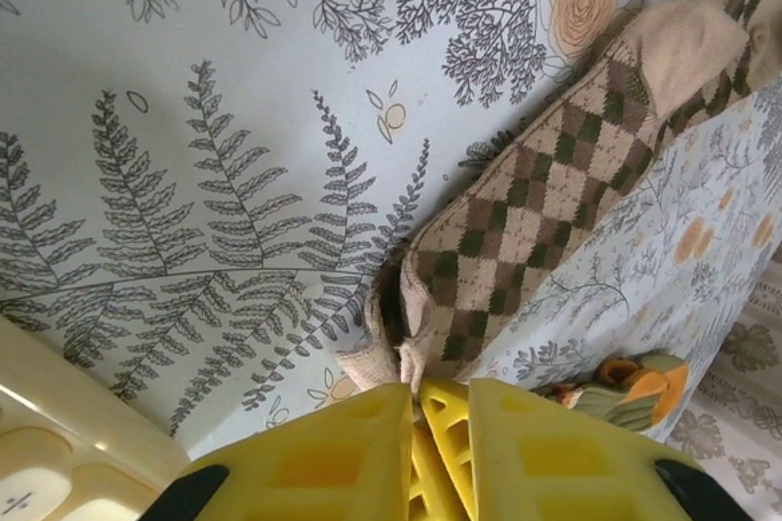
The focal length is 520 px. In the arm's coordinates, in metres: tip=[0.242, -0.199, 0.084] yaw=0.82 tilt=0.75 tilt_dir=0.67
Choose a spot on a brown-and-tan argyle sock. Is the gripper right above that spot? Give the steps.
Brown-and-tan argyle sock: at (687, 58)
Spot straight below the gripper: (257, 245)
Gap right in the picture ≈ 0.192 m
Gap up in the picture ≈ 0.017 m
Picture right, in the arm's axes = (cos(yaw), sin(yaw)) = (cos(0.82), sin(0.82)) = (0.682, 0.731)
Picture up, in the arm's axes = (-sin(yaw), cos(yaw)) = (-0.731, 0.682)
Move = gap right · picture right + gap up · picture up = 0.192 · (0.682, 0.731) + 0.017 · (-0.731, 0.682) = (0.119, 0.152) m
Target = tip + move = (0.242, -0.199) + (0.119, 0.152) = (0.361, -0.047) m
Length of the move = √(0.119² + 0.152²) = 0.193 m
Lined up (within 0.02 m)? 0.193 ≥ 0.02, so no
